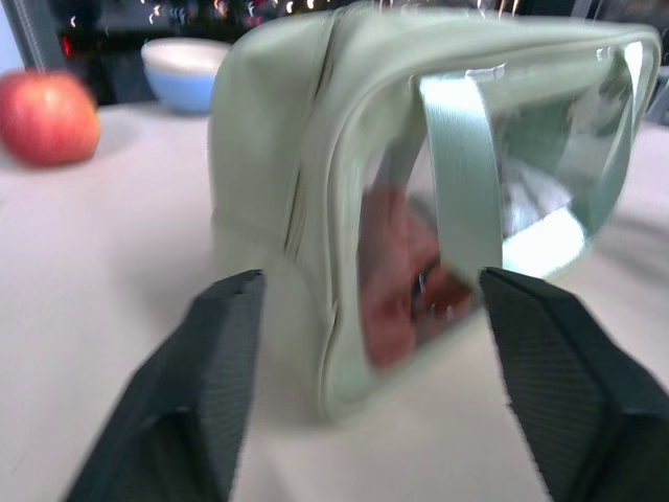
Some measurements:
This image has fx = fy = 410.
Operator: Can you tell how far the spot at (543,322) is from the camera?
Robot: 7.4cm.
Operator: Can you tell how far the spot at (352,24) is from the camera?
Robot: 13.2cm.
Operator: Can you tell how far the spot at (411,87) is from the camera?
Robot: 12.9cm.
Operator: Can you tell how far the spot at (19,103) is from the camera?
Robot: 34.9cm.
Operator: Can you tell how far the spot at (15,81) is from the camera?
Robot: 35.4cm.
Operator: Can you tell how far the spot at (381,67) is from the camera?
Robot: 12.3cm.
Operator: Camera distance of the spot at (320,114)?
Robot: 12.6cm.
